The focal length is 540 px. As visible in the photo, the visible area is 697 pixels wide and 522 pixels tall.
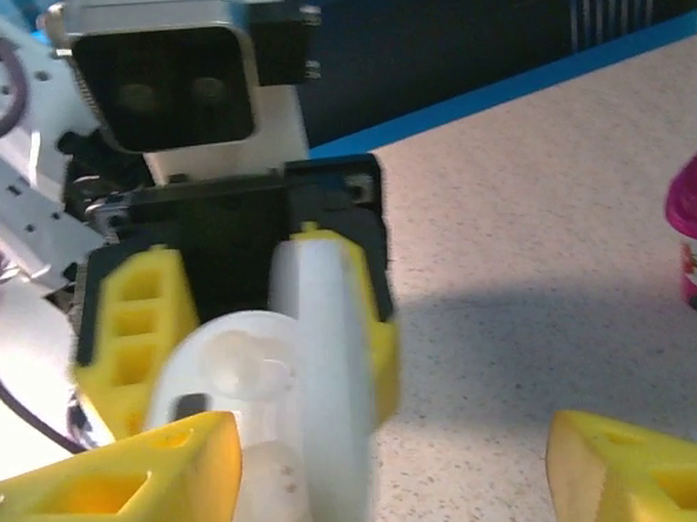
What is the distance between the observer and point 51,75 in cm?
28.1

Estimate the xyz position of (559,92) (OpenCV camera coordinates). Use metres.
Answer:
(0.266, -0.211, 0.652)

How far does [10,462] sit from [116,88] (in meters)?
0.488

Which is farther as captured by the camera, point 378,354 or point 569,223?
point 569,223

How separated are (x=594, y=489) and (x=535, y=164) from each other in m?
0.542

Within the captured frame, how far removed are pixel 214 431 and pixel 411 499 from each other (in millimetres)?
316

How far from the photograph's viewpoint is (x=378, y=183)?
18.5 cm

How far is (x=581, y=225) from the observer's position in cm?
48.8

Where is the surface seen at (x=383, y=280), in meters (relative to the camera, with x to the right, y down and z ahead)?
(0.010, 0.005, 0.149)

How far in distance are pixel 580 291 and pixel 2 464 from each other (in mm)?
524

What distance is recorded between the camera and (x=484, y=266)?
19.27 inches

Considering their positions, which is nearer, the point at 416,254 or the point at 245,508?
the point at 245,508

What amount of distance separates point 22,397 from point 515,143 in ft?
1.911

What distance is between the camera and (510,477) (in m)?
0.354

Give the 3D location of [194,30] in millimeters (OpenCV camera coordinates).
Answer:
(-36, -54, 126)

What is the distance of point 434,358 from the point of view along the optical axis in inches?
17.18

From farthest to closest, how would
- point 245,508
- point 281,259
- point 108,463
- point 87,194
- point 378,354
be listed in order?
point 87,194 → point 281,259 → point 378,354 → point 245,508 → point 108,463

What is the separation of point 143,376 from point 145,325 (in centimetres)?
1.4

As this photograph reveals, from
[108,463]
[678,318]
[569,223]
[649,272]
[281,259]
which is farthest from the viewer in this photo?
[569,223]

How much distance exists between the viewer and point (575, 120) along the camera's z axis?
0.601 meters

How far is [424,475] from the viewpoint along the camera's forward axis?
372mm

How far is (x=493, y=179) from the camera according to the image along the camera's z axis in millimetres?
571

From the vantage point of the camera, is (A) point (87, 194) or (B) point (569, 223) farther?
(B) point (569, 223)
